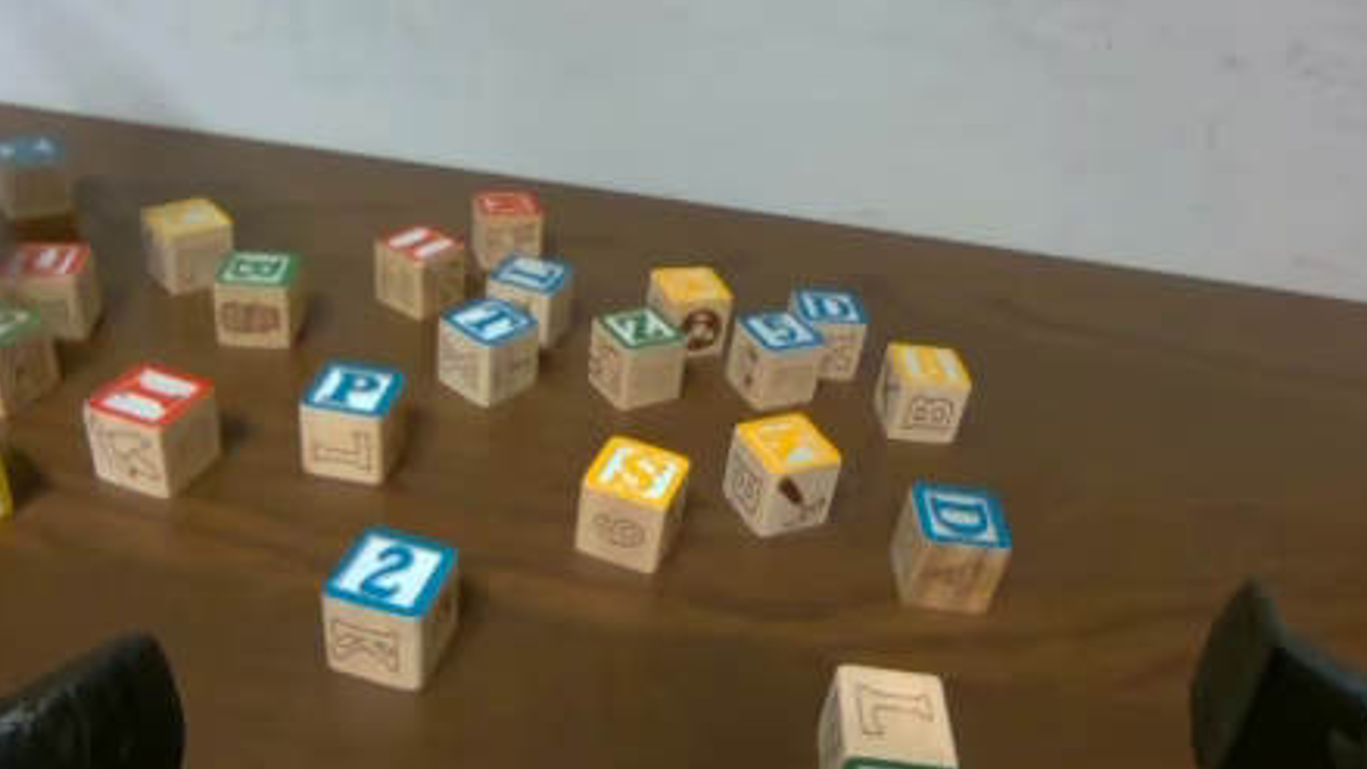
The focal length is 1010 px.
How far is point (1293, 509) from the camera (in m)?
0.428
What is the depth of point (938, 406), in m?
0.423
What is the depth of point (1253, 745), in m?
0.088
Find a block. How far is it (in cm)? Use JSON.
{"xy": [393, 583], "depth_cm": 28.3}
